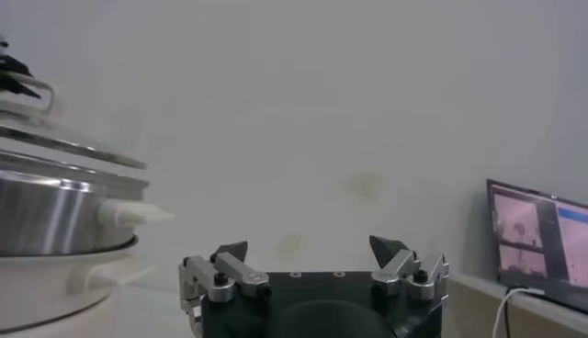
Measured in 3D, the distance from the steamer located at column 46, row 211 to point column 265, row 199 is 19.2 in.
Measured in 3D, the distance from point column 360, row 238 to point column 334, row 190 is 5.3 in.
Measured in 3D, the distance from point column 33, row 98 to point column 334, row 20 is 28.3 in.
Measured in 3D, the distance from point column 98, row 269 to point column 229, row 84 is 21.0 in.
